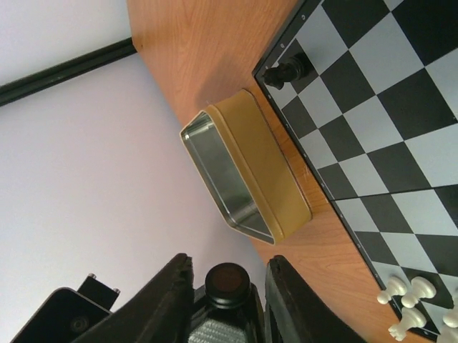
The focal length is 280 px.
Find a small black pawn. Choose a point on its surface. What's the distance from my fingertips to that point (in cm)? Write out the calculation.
Where the fingertips would meet: pixel (232, 265), depth ≈ 9.6 cm
Small black pawn: pixel (291, 71), depth ≈ 20.1 cm
Ahead = object depth − fingertip depth = 20.1 − 9.6 = 10.5 cm
Right of the fingertips ≈ 4.4 cm
Down from the fingertips ≈ -10.4 cm
Straight-line distance = √(ahead² + right² + down²) = √(10.5² + 4.4² + (-10.4)²) = 15.4 cm
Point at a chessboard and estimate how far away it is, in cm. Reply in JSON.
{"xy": [368, 113], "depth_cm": 17.6}
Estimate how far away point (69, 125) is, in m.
0.658
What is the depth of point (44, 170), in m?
0.627
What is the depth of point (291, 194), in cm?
32.5
